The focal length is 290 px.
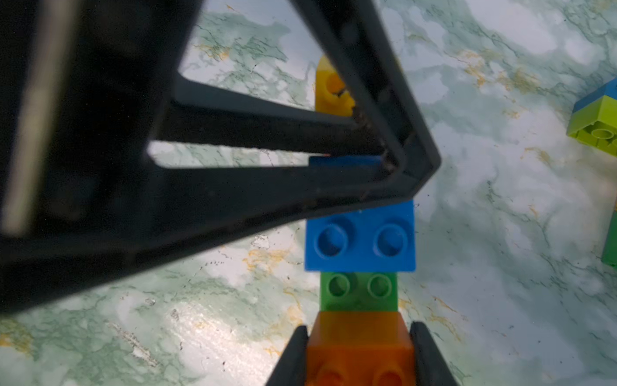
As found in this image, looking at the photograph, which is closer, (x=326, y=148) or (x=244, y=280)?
(x=326, y=148)

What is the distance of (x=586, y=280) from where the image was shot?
18.7cm

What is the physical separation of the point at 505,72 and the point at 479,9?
60 millimetres

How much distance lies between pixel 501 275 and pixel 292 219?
0.199 m

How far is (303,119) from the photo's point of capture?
3.20 inches

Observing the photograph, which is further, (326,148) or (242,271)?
(242,271)

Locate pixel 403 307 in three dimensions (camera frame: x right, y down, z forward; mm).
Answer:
(67, 74, 201)

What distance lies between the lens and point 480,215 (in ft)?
0.668

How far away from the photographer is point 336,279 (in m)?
0.099

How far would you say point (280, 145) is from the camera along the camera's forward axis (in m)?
0.084

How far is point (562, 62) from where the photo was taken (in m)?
0.214

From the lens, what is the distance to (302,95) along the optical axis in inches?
9.30

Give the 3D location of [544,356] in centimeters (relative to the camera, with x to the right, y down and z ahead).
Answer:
(15.9, 10.3, 18.4)

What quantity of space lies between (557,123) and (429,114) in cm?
10.2

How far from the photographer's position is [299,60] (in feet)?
0.795

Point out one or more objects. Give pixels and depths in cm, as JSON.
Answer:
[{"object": "green brick", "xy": [359, 292], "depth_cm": 9.9}, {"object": "orange brick", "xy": [359, 373], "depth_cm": 8.1}]

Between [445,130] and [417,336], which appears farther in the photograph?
[445,130]
